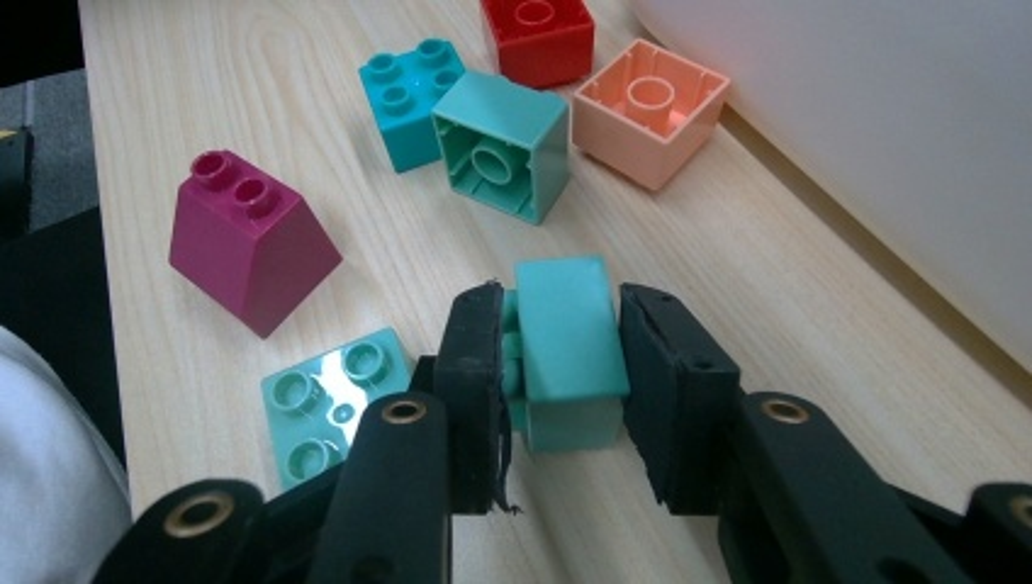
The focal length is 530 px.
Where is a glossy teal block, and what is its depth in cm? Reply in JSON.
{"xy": [407, 79], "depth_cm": 16.4}
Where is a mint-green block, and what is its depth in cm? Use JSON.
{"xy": [500, 120], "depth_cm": 13.4}
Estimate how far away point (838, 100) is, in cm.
12.2
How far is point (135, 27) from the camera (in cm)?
22.1
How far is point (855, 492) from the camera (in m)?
0.06
